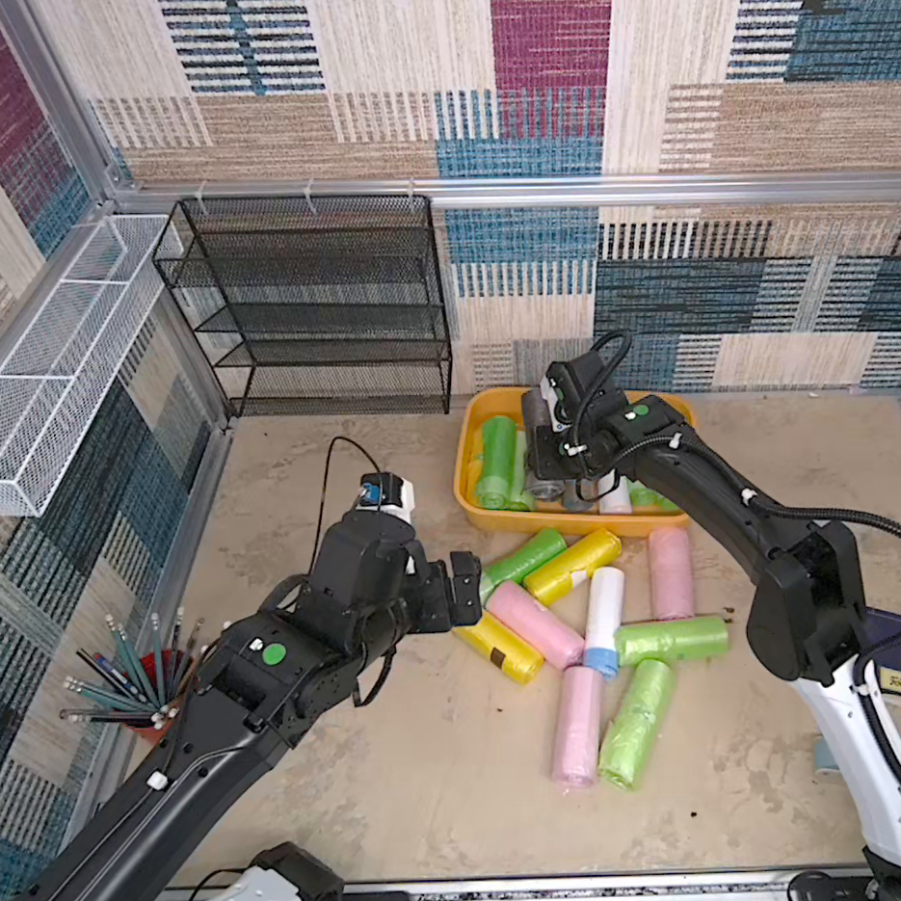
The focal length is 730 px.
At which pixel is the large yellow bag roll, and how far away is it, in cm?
(473, 461), 109.4 cm
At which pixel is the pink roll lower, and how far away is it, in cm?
(579, 688), 89.1 cm
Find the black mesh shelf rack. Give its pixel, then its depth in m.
(308, 297), 1.113 m
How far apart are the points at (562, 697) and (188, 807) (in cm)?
51.3
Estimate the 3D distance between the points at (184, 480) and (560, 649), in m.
0.678
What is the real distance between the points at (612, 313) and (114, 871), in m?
0.944
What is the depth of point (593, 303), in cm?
113.2
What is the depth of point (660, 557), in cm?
100.4
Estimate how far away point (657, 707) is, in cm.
86.1
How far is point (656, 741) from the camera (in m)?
0.869
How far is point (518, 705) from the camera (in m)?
0.904
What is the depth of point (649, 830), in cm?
81.4
